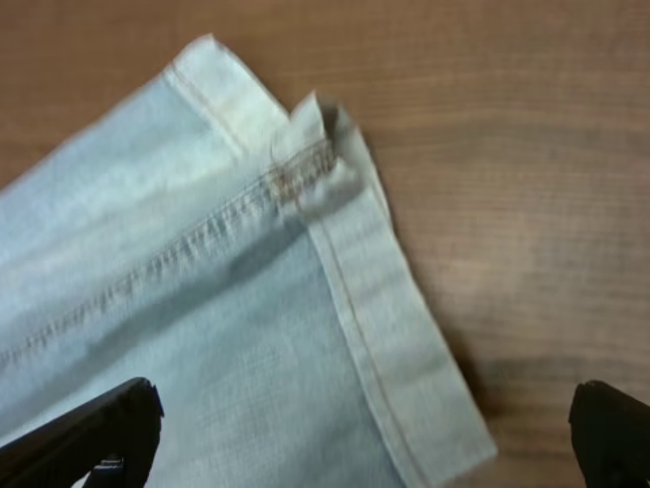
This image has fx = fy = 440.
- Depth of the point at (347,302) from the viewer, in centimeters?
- 20.2 cm.
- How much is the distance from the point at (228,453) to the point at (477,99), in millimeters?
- 202 mm.
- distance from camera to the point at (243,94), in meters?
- 0.238 m.
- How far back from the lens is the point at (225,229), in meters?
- 0.229 m.
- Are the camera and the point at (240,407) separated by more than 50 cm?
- No.
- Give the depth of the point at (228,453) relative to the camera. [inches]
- 8.2 in.
